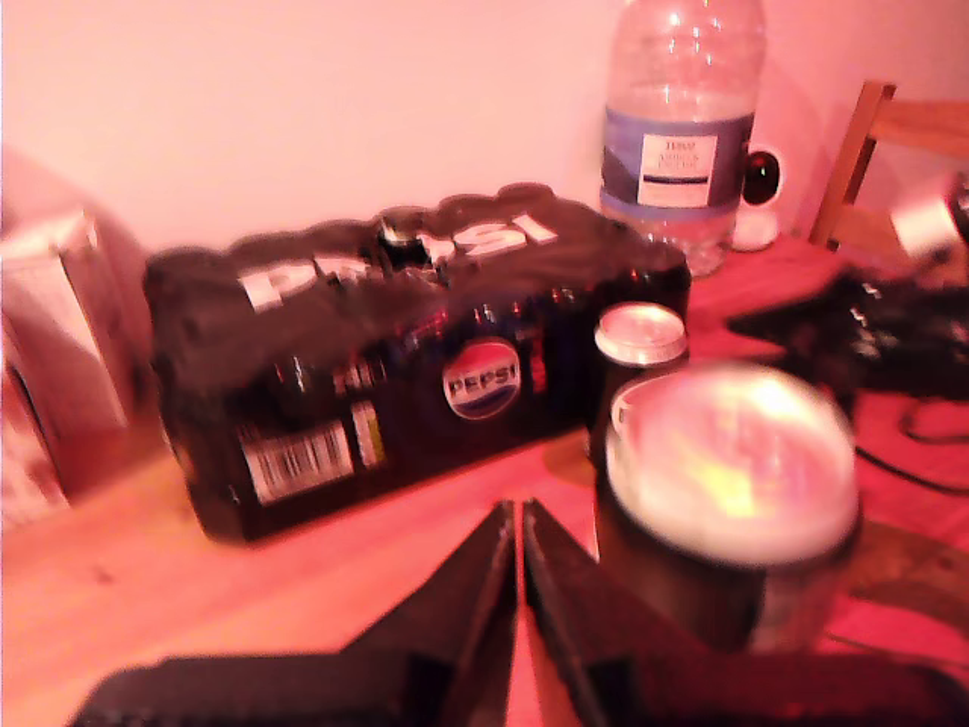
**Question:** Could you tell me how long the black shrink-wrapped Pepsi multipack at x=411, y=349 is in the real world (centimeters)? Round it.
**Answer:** About 39cm.

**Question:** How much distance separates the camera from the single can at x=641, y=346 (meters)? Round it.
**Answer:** About 0.43m.

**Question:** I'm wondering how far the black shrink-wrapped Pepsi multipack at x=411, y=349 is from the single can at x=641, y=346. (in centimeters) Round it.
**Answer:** About 15cm.

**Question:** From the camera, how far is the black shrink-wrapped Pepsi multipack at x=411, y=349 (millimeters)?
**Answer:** About 444mm.

